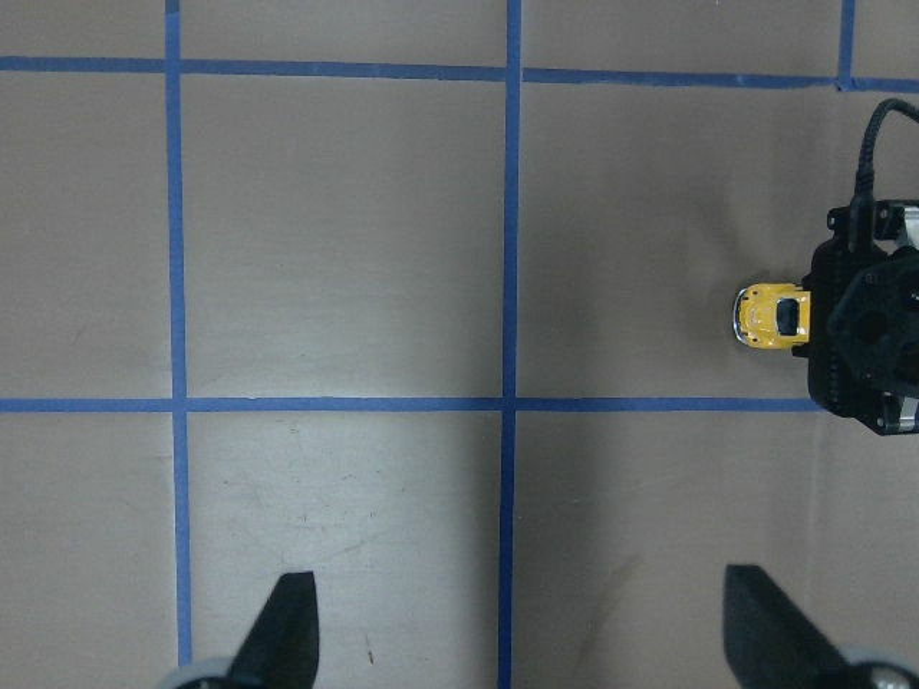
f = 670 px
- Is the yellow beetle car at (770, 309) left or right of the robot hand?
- Right.
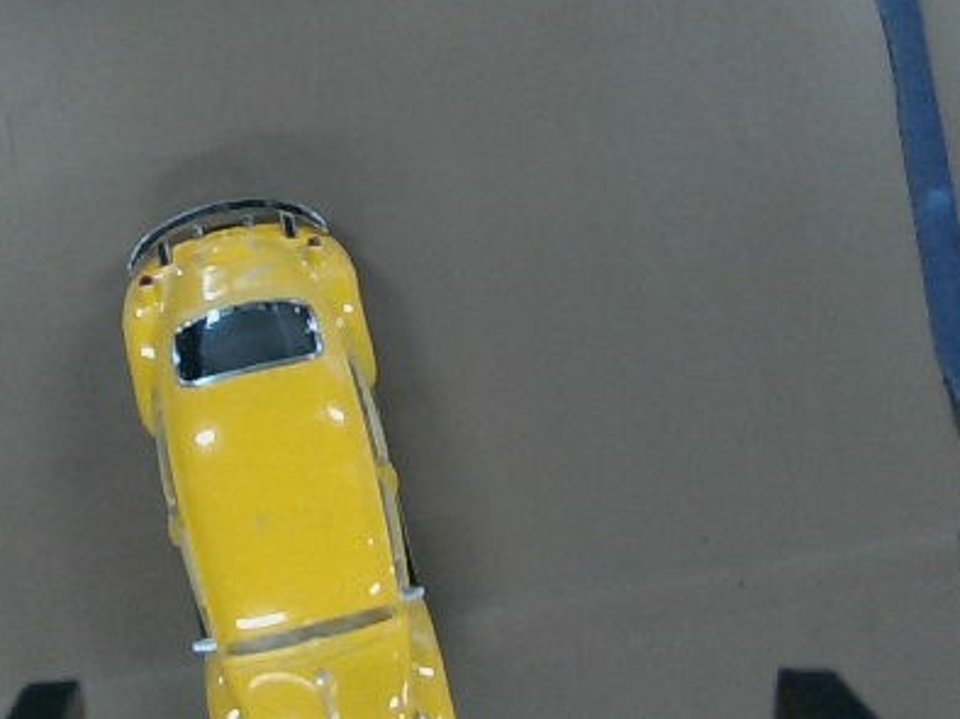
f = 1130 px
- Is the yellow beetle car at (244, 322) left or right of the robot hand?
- Left.
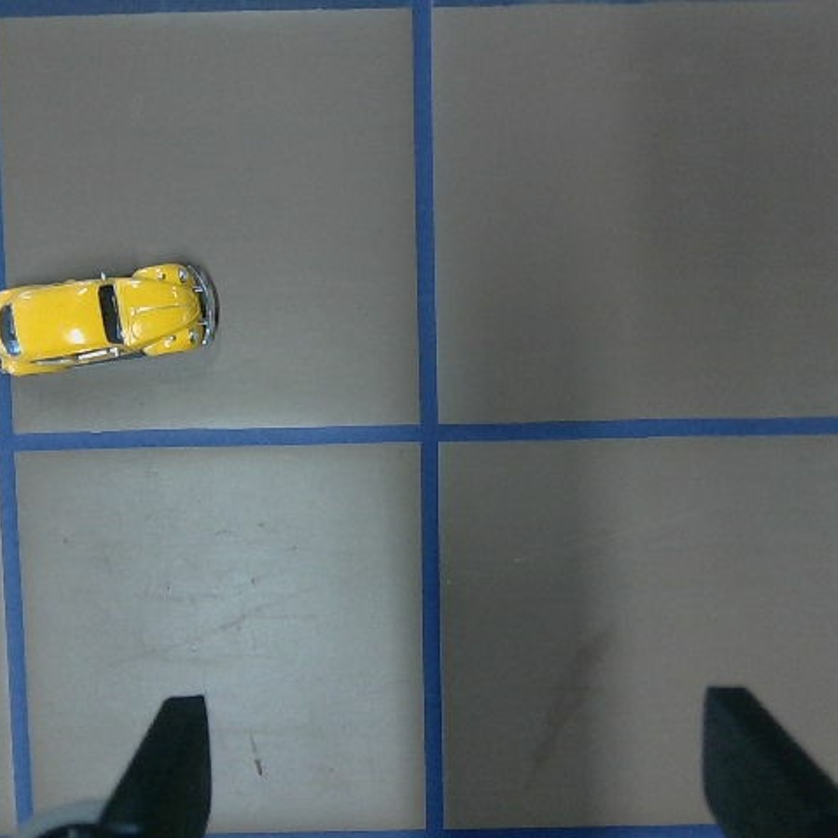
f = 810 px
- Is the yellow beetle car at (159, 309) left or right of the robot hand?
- Left.
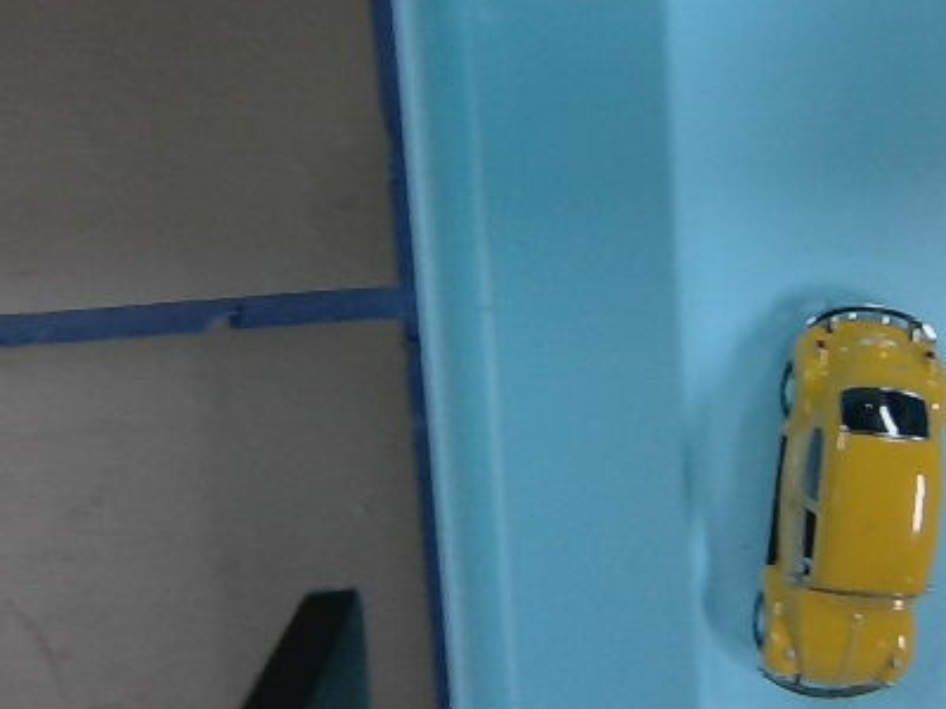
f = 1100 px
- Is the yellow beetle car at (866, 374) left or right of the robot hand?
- Right.
